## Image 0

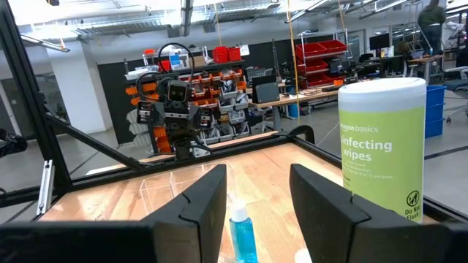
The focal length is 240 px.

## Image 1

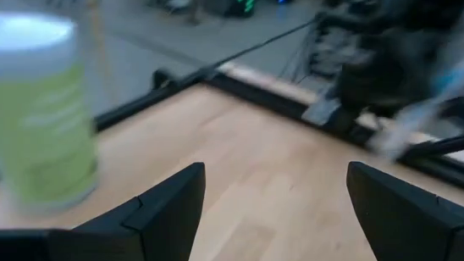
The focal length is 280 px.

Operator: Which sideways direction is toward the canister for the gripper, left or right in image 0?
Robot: right
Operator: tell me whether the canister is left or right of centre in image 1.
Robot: left
